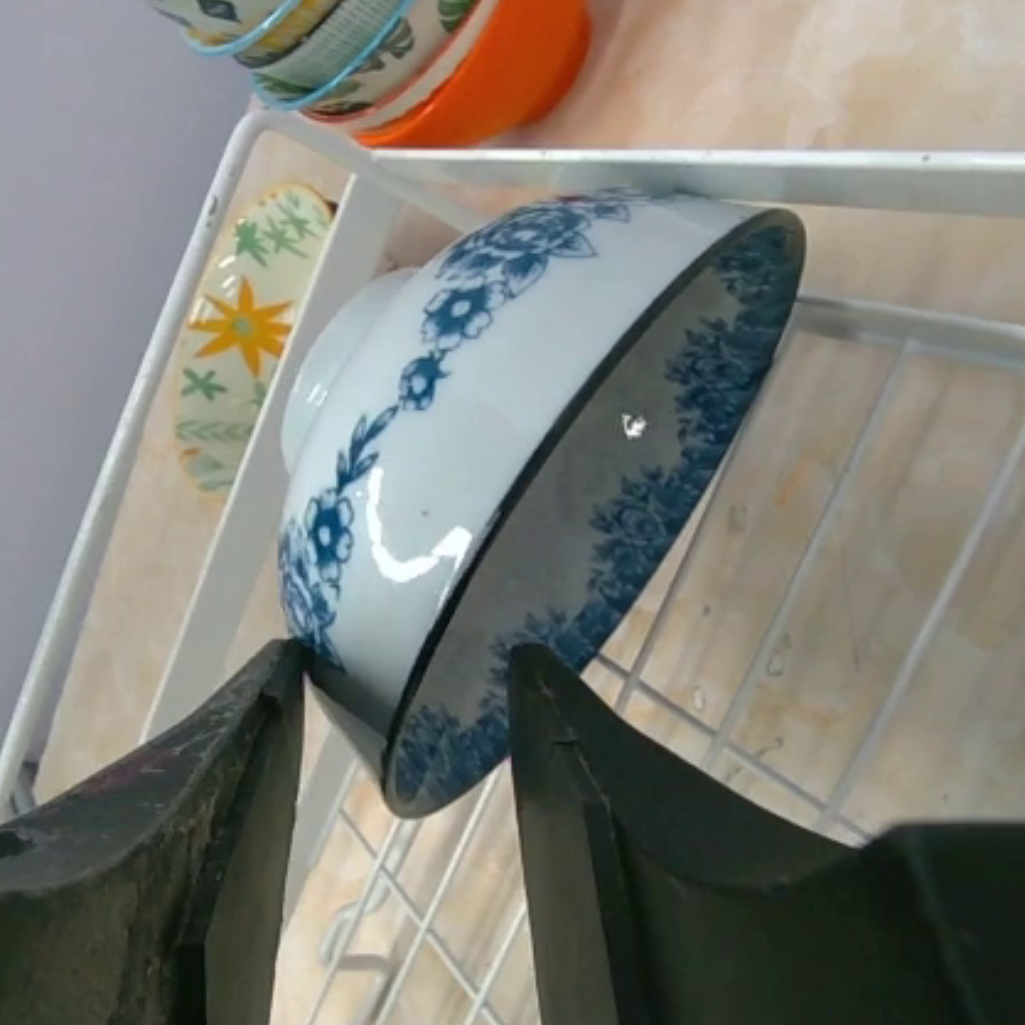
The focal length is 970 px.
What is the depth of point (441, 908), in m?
0.308
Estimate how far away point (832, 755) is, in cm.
21.6
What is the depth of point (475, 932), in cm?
29.3
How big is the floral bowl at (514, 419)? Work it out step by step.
Physical size ≈ 8.4 cm
Edge pixels: (324, 699), (658, 198)
Size in the image = √((658 - 324)² + (699 - 198)²) = 602 px
